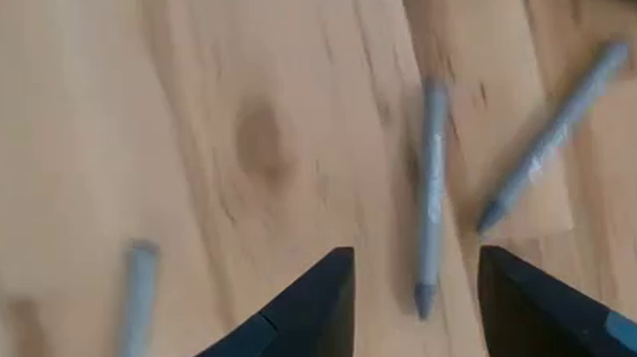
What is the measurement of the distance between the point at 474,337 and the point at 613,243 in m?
0.063

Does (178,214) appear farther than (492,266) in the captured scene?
Yes

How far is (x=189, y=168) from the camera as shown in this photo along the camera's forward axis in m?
0.204

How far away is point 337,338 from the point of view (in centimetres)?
8.1

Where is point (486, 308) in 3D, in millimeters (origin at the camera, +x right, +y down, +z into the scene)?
(33, 25, 98)

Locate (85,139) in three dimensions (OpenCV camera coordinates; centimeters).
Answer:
(-8.9, -1.5, 20.9)

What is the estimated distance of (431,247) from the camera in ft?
0.616

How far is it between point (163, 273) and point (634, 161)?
18.3 cm

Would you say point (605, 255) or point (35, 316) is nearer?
point (605, 255)

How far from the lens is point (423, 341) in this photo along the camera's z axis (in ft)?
0.627

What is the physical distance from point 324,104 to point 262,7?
44 millimetres

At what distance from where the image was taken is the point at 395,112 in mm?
194

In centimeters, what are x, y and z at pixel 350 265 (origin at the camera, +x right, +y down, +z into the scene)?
(0.6, 1.6, 9.5)

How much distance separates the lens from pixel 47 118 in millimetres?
211

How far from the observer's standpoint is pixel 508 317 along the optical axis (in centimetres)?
8.5

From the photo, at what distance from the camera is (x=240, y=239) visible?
20.1 cm

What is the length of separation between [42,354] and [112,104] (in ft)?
0.329

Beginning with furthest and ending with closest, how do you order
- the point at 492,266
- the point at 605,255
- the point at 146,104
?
the point at 146,104, the point at 605,255, the point at 492,266

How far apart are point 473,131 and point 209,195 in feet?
0.336

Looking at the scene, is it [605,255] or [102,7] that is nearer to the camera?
[605,255]

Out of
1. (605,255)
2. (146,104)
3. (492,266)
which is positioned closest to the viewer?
(492,266)

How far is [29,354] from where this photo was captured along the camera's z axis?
21.1 cm
